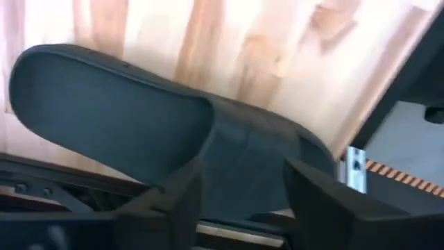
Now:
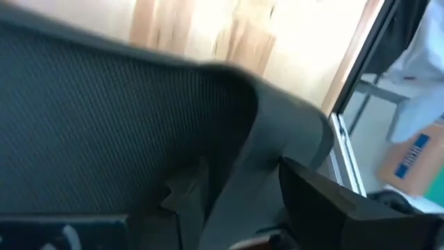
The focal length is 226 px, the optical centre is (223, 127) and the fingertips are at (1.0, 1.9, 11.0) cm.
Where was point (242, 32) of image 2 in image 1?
[251, 74]
